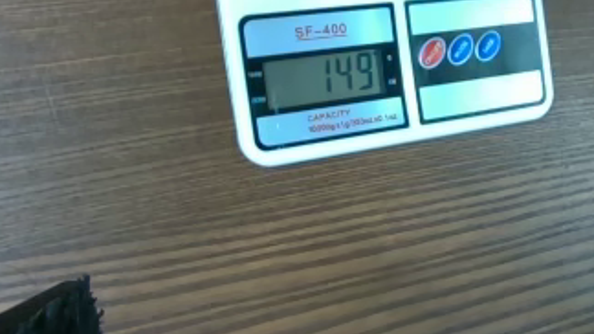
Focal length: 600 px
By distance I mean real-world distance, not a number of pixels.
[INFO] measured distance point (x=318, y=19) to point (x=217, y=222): 9.5 centimetres.
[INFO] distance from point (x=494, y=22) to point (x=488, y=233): 10.1 centimetres.
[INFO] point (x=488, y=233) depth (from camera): 28.0 centimetres.
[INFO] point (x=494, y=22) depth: 26.4 centimetres.
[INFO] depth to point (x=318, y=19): 24.8 centimetres.
